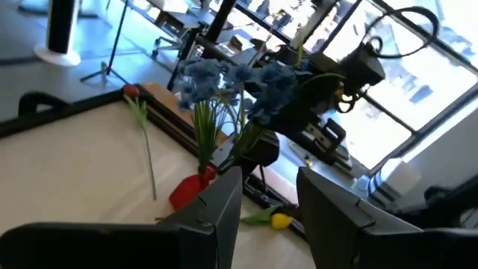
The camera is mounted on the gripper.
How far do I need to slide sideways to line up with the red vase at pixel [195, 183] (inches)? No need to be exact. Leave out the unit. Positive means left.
4

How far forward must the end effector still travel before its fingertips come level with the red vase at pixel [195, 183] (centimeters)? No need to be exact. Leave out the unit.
32

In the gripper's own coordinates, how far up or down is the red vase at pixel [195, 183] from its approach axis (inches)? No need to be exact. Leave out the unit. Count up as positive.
-8

